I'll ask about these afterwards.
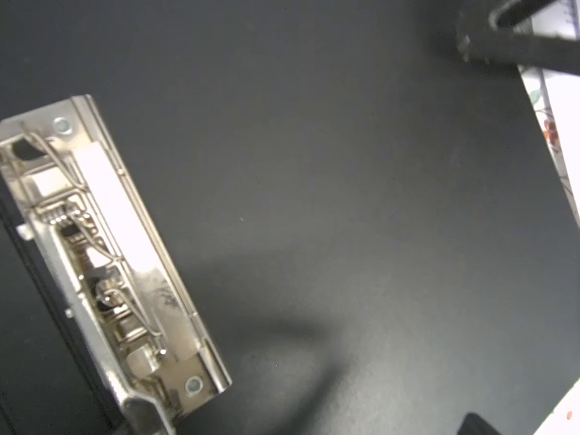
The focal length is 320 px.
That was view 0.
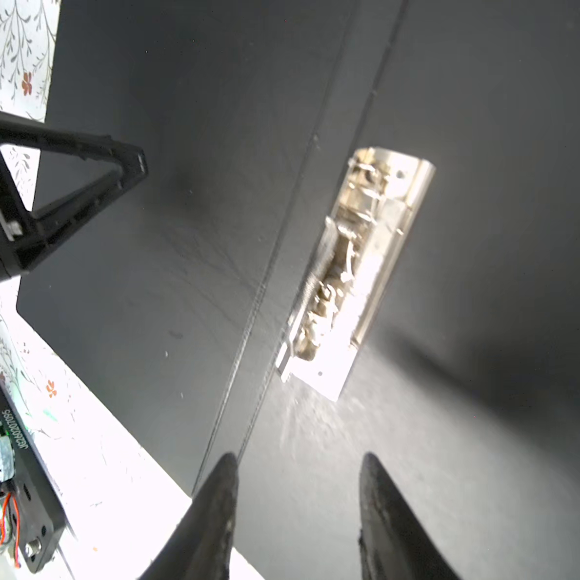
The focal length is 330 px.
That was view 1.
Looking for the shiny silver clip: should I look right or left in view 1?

Right.

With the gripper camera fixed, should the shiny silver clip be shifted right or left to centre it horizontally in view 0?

Right.

